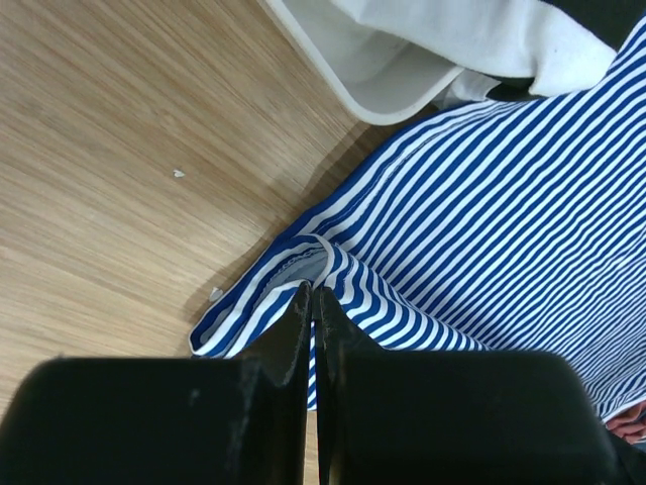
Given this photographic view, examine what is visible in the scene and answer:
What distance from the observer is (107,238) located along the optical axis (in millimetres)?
148

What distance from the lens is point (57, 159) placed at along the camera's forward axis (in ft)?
0.421

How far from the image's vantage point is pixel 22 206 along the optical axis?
0.433 ft

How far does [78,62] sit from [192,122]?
36mm

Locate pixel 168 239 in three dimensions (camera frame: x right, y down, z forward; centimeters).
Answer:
(-6.2, -0.2, 15.7)

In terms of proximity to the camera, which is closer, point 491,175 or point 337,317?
point 337,317

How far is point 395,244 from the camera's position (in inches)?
7.83

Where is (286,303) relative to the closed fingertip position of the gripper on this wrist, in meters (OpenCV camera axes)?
(-0.013, 0.008, 0.026)

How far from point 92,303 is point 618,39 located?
0.200 m

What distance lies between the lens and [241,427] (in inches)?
1.25

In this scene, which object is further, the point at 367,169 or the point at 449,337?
the point at 449,337

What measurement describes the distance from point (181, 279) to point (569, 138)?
205 millimetres

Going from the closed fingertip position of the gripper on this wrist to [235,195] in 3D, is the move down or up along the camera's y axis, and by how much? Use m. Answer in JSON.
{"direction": "up", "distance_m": 0.038}

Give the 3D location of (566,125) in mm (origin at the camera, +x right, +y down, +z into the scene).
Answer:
(123, -60, 199)

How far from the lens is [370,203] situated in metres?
0.175

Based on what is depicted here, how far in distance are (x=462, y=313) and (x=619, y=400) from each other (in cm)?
35.6

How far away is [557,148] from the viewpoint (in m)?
0.205

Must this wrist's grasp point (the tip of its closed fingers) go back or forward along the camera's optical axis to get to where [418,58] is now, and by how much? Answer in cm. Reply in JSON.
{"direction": "back", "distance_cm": 3.9}

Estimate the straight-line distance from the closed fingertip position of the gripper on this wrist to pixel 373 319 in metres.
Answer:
0.038

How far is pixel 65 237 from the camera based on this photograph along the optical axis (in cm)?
14.2

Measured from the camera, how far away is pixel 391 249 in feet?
0.655

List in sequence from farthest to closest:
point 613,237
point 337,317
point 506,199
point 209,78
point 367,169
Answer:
point 613,237
point 506,199
point 367,169
point 209,78
point 337,317

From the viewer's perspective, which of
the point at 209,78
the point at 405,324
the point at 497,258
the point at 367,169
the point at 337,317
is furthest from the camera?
the point at 497,258

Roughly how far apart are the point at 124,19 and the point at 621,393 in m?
0.554

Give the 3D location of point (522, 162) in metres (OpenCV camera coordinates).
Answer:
(0.101, -0.042, 0.200)

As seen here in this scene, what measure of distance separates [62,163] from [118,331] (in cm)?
7.7

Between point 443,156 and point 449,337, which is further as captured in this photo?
point 449,337
